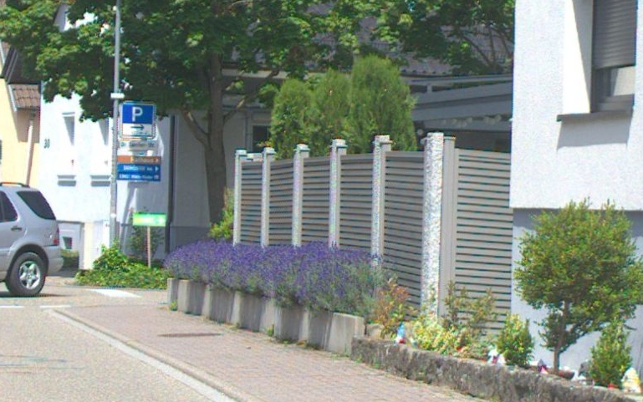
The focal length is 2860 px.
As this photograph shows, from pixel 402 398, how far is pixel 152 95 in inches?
1219

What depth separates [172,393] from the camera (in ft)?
72.1

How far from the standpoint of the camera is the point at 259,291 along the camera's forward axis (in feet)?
111

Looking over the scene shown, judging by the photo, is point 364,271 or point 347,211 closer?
point 364,271

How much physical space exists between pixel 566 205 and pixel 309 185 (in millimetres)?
9755

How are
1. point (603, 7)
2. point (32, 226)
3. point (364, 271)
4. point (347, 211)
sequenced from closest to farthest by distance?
1. point (603, 7)
2. point (364, 271)
3. point (347, 211)
4. point (32, 226)

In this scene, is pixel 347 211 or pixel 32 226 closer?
pixel 347 211

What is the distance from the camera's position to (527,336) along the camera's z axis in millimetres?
23053

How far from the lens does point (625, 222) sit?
69.7ft

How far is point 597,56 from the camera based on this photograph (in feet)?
80.2

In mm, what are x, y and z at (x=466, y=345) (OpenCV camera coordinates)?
(1256, 1242, 24745)

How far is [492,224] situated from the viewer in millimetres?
26635

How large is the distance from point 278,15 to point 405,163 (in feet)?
76.6

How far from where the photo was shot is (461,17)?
56.5m

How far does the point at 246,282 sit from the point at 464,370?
1203 cm

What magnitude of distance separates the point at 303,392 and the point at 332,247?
7742 mm

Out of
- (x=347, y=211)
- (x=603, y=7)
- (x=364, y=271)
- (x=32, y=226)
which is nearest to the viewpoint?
(x=603, y=7)

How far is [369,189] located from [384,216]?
3.10ft

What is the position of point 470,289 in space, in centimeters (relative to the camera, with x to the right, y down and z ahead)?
(138, 82, 2659)

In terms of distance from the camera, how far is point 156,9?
53.0 m

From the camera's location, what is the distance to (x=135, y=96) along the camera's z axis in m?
53.8

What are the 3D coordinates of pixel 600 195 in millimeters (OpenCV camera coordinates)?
(2327, -43, 23928)

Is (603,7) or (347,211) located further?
(347,211)
